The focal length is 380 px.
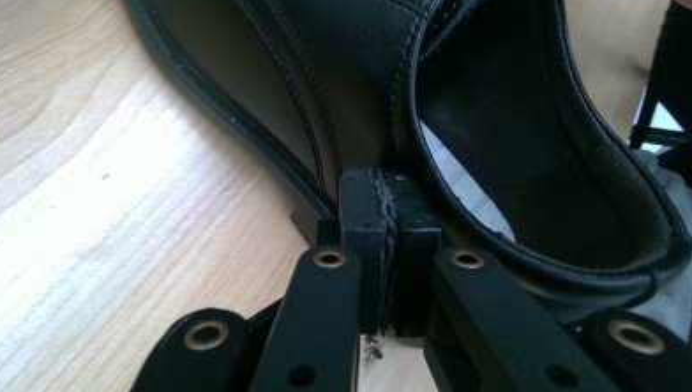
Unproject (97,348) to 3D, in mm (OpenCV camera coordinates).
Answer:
(-84, 52, 126)

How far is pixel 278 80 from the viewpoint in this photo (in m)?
0.133

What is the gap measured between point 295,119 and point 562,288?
94 mm

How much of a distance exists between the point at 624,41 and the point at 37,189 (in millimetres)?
407

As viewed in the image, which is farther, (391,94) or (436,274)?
(391,94)

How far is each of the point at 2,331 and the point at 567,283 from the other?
0.165m

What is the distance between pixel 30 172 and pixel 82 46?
0.054 meters

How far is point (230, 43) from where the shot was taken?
0.137 metres

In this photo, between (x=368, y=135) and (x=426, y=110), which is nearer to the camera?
(x=368, y=135)

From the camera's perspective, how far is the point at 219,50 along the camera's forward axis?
0.465 ft

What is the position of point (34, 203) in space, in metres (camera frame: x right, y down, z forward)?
(-0.109, 0.003, 0.129)

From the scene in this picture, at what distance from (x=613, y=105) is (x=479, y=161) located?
6.79 inches

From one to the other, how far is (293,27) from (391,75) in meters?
0.041

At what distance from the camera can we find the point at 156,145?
15.1cm

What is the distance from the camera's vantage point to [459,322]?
65 millimetres

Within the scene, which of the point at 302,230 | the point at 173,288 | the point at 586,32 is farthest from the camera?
the point at 586,32

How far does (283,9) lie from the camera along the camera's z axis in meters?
0.118

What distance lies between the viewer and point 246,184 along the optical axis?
0.530 ft

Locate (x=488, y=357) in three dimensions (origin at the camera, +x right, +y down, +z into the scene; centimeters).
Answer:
(2.0, 2.3, 5.5)

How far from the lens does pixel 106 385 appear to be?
0.125 meters

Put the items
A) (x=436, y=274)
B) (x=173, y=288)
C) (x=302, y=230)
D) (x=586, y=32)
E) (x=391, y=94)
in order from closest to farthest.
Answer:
(x=436, y=274) < (x=391, y=94) < (x=173, y=288) < (x=302, y=230) < (x=586, y=32)

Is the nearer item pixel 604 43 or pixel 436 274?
pixel 436 274

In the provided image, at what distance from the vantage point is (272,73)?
133 millimetres
